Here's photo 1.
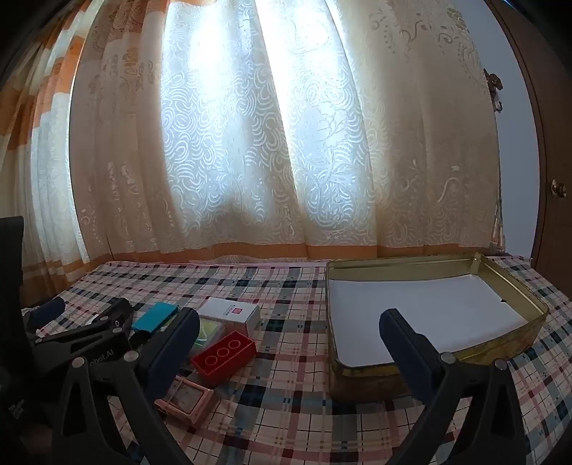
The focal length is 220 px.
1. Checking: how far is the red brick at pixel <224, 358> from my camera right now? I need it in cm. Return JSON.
{"result_cm": 19.2}
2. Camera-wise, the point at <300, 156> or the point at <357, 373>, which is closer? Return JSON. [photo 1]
{"result": "point at <357, 373>"}
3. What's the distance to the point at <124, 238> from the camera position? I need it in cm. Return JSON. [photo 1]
{"result_cm": 49.3}
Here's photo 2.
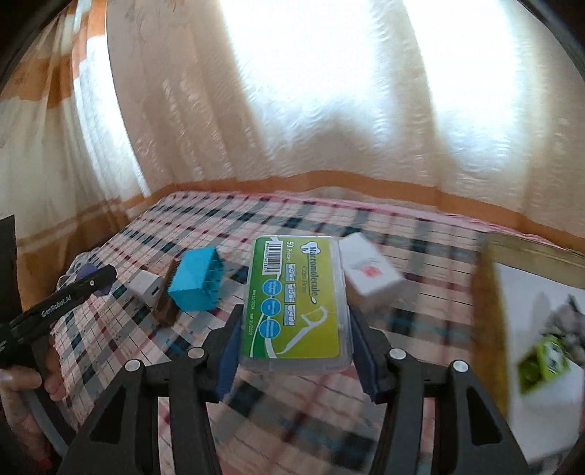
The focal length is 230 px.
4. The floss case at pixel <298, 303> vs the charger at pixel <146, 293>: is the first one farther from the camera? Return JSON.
{"result": false}
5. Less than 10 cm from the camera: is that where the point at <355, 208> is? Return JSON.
{"result": false}
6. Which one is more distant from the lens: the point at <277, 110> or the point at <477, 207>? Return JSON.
{"result": "point at <277, 110>"}
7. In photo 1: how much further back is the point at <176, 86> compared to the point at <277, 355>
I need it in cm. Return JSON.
{"result_cm": 10.8}
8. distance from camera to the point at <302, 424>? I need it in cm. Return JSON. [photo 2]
{"result_cm": 11.4}
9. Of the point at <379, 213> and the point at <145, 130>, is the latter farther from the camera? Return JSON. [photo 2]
{"result": true}
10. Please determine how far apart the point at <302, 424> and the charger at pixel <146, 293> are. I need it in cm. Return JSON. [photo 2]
{"result_cm": 20.9}
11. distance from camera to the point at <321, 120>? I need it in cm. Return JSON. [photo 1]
{"result_cm": 33.2}
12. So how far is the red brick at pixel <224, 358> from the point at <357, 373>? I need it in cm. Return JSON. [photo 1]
{"result_cm": 12.8}
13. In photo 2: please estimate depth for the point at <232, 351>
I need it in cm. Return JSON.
{"result_cm": 8.6}
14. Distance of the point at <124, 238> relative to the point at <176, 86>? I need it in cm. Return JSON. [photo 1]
{"result_cm": 42.2}
